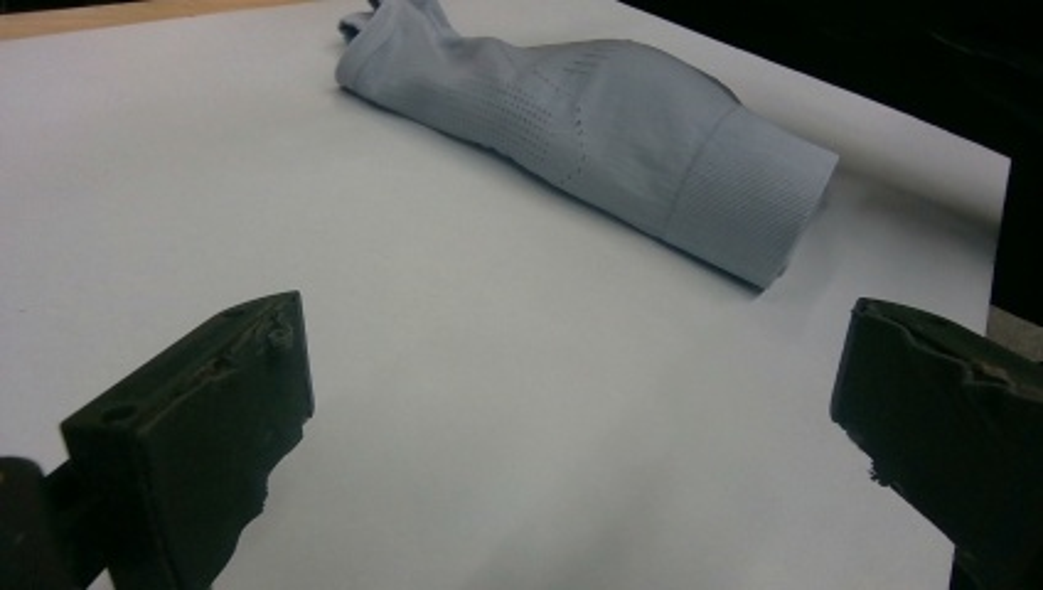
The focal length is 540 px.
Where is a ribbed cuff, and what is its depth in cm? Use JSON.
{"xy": [751, 195], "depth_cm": 24.6}
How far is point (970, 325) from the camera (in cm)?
25.9
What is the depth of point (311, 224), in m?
0.234
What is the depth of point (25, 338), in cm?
17.2
